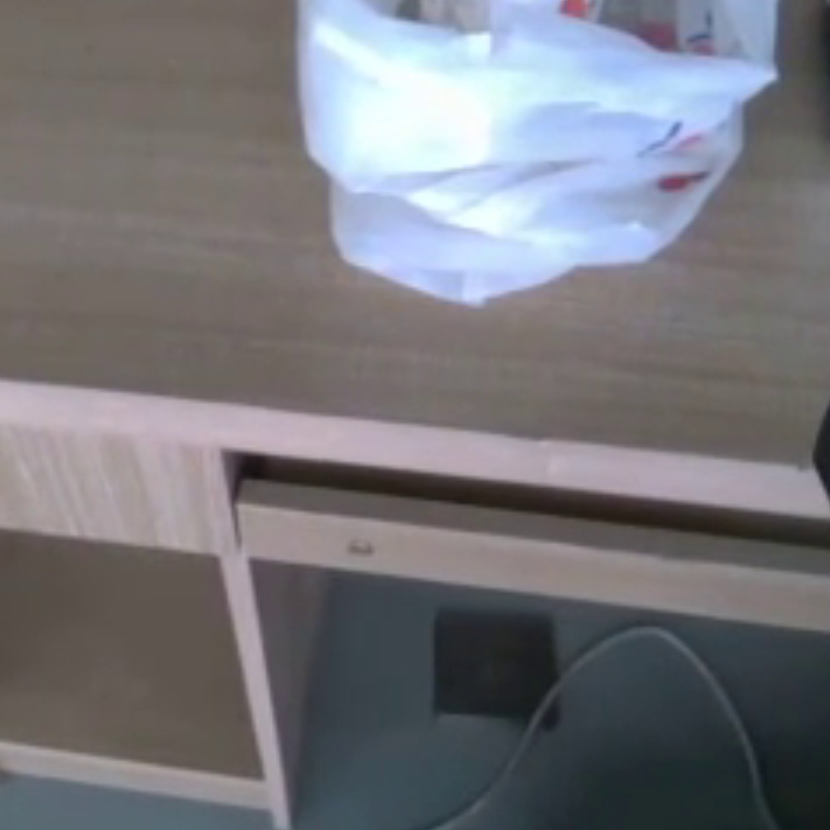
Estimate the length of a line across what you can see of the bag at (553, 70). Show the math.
Actual size: about 15.7 cm
Edges: (302, 70), (772, 70)
Apparent size = 772 - 302 = 470 px
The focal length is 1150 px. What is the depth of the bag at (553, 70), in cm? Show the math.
Depth = focal length * actual size / apparent size = 1150 * 15.7 / 470 = 38.4 cm
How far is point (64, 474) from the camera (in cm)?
49.2
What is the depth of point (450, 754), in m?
1.04
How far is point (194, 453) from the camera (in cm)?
46.2
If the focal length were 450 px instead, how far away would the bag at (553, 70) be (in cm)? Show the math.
Depth = focal length * actual size / apparent size = 450 * 15.7 / 470 = 15.0 cm
